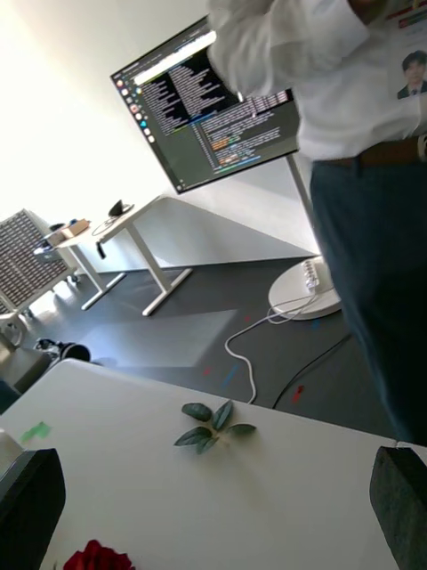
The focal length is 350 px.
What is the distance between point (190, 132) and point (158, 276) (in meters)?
1.372

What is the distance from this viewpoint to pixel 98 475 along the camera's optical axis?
56.8cm

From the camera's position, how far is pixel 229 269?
2.744 meters

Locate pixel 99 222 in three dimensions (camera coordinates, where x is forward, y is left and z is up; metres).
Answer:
(3.007, 0.946, 0.551)

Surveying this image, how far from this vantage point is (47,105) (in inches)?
108.80

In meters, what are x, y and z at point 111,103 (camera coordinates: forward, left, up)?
(2.377, 0.668, 1.250)

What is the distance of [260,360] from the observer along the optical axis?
175.7 cm

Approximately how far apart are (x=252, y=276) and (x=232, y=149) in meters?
1.043

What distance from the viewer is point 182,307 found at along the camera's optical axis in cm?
259.8

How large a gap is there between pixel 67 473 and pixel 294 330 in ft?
4.590

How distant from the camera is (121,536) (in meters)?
0.458

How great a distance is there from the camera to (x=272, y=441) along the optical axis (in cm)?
47.4

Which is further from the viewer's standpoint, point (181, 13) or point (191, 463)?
point (181, 13)

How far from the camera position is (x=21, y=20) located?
2360mm

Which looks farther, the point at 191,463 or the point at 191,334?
the point at 191,334

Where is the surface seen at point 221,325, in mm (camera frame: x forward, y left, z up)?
(2170, -79, -243)

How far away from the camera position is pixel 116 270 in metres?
3.933

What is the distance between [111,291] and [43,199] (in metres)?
1.279

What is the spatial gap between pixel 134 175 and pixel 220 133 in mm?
1286

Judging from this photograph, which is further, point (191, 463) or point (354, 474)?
point (191, 463)

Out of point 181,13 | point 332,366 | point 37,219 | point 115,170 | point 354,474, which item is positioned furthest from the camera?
point 37,219

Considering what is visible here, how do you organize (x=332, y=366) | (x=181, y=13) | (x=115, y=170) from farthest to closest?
(x=115, y=170) > (x=181, y=13) > (x=332, y=366)

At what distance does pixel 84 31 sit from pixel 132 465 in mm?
2517
